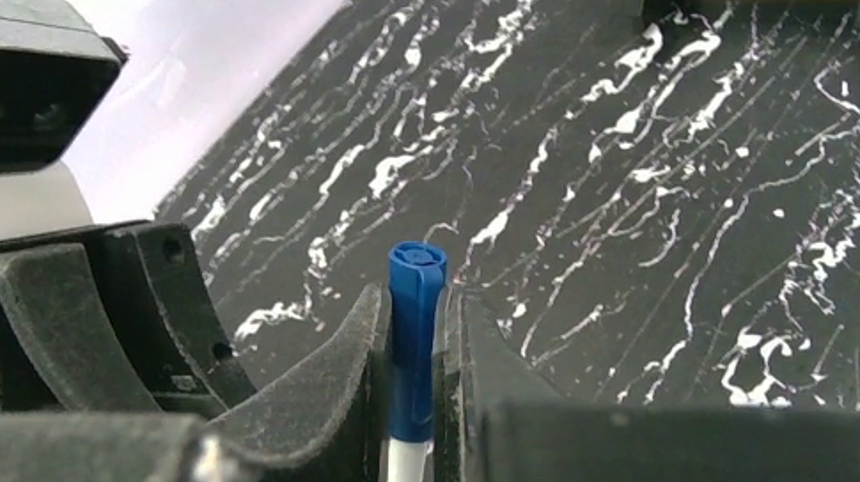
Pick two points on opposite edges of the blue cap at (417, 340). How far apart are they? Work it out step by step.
Real size ≈ 4.3 cm
Endpoints: (417, 243), (417, 442)
Apparent size = 442 - 243 = 199 px
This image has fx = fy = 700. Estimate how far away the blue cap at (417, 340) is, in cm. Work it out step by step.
Depth = focal length × real size / apparent size = 700 × 4.3 / 199 = 15.1 cm
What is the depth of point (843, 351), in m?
0.300
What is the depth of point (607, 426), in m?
0.034
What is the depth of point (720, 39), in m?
0.451
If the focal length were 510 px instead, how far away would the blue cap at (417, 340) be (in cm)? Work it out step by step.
Depth = focal length × real size / apparent size = 510 × 4.3 / 199 = 11.0 cm
